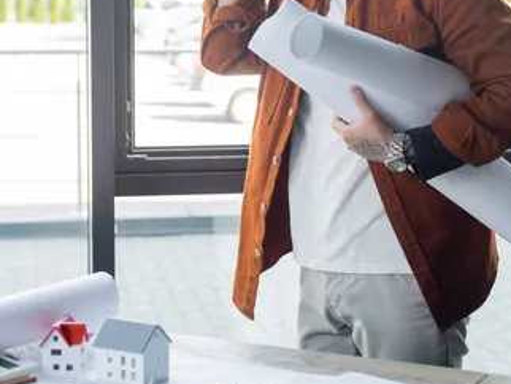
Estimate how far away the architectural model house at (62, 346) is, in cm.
156.7
